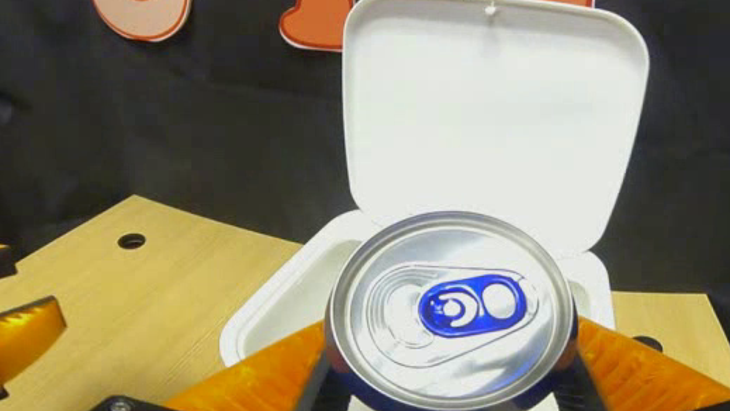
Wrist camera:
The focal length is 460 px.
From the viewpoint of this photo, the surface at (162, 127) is 652 mm away.
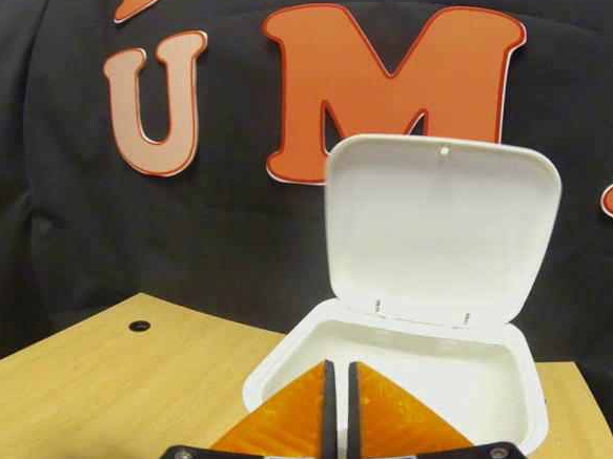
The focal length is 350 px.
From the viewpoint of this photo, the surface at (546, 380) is 453 mm away.
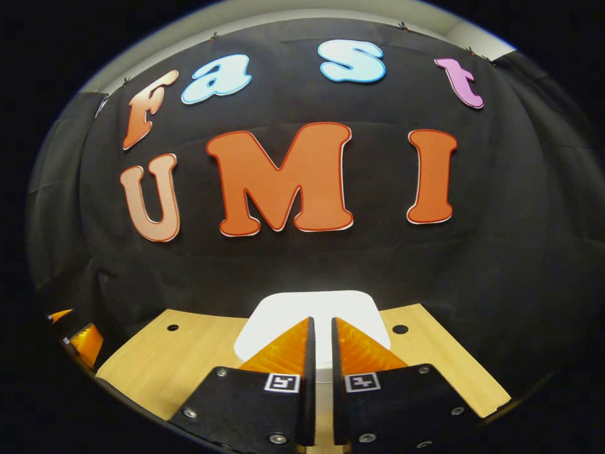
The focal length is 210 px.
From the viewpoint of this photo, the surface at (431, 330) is 454 mm away.
